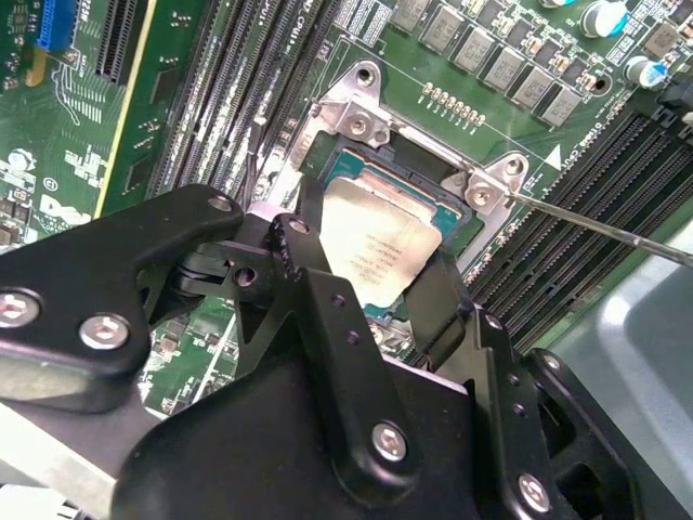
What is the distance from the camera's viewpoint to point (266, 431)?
0.064m

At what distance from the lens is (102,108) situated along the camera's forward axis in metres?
0.141

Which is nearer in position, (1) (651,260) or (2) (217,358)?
(1) (651,260)

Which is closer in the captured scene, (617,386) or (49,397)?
(49,397)

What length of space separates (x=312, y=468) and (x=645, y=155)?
0.449 feet

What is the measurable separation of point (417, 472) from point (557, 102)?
11.1 cm

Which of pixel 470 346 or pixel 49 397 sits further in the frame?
pixel 470 346

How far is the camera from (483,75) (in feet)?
0.406

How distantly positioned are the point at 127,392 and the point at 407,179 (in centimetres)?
10.5

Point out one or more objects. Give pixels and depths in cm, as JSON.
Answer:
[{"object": "thin lever", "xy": [606, 230], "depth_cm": 14.6}]

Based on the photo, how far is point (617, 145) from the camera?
132mm

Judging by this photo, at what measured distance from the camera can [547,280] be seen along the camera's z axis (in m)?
0.160

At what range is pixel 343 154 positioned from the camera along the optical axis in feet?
0.446

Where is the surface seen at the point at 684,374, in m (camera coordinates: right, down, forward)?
(0.103, 0.036, 0.129)

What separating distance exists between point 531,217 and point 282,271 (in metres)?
0.094

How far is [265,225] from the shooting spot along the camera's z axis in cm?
12.1

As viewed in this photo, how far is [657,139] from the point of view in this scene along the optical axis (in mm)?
130

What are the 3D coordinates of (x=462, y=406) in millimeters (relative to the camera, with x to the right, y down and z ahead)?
(25, 32, 91)
